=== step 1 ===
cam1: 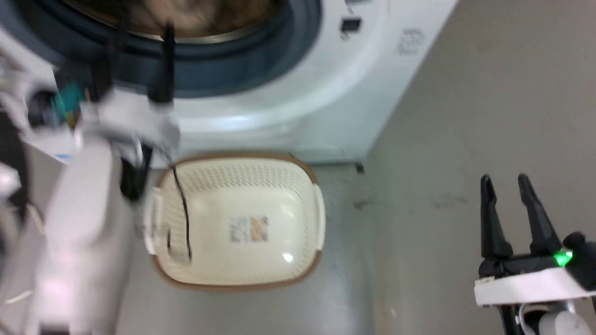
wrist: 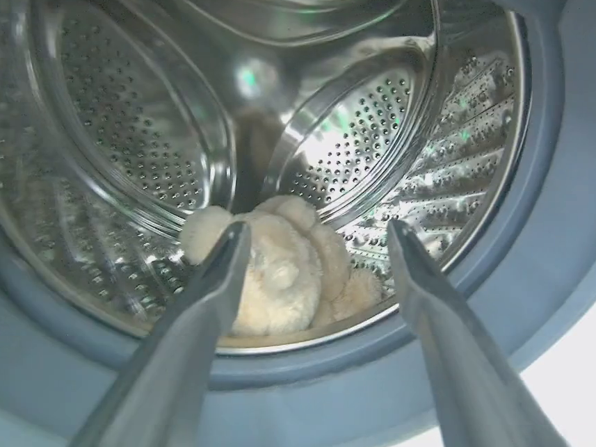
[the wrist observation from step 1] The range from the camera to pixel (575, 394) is 0.22 metres.
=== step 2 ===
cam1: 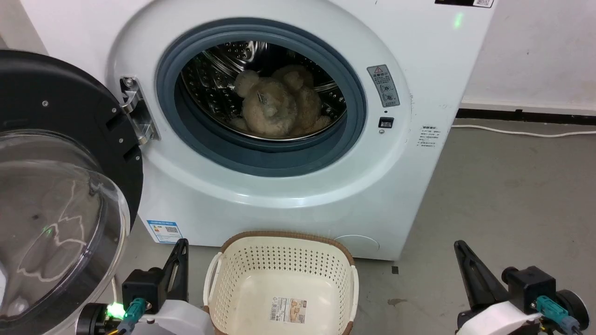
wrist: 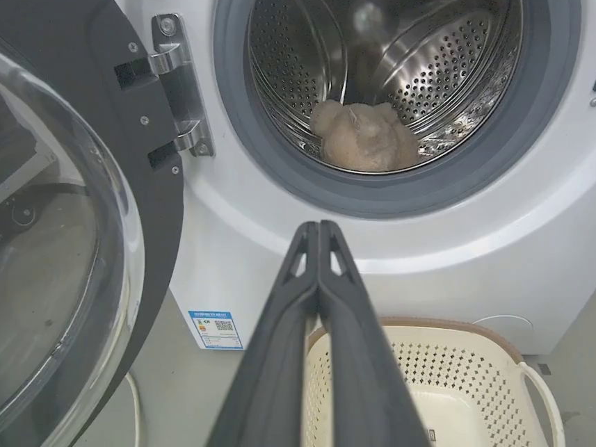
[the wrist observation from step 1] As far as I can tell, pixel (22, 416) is 0.16 metres from the camera.
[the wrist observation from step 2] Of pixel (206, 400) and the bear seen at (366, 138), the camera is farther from pixel (206, 400).
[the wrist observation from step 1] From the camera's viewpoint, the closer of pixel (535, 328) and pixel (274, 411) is pixel (535, 328).
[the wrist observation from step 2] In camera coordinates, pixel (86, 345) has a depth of 0.27 metres.
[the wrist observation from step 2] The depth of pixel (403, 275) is 0.45 metres.
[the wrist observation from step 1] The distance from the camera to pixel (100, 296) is 0.22 metres.
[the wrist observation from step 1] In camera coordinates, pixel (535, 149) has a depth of 0.19 metres.
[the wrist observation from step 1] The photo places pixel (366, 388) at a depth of 0.24 metres.
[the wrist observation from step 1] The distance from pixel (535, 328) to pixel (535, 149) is 0.11 metres.
